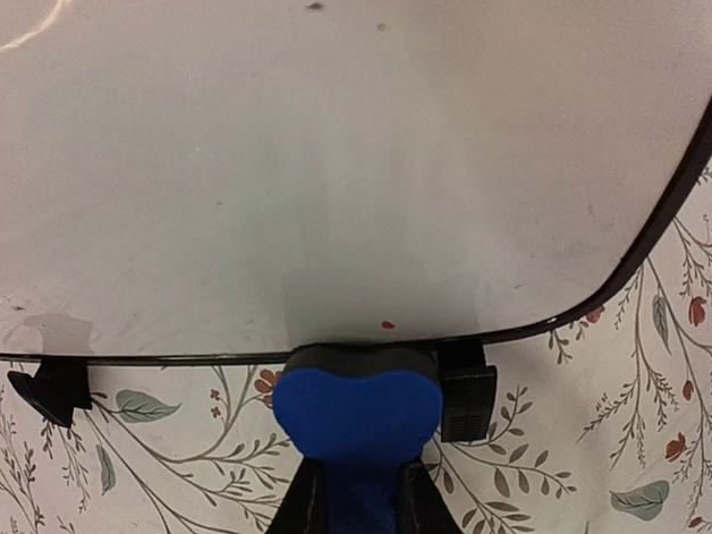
Q1. How far off is the point at [226, 477] from whoever took this picture in inches?
A1. 4.9 inches

Q2. Compute the depth of the point at [287, 312] in camera coordinates. (Unit: inches)
A2. 3.2 inches

Q3. Which has the larger distance to the camera, the point at [463, 518] or the point at [449, 347]?
A3. The point at [463, 518]

Q4. Find the distance between the point at [689, 261] and the camera. (Unit: inches)
A4. 4.3 inches

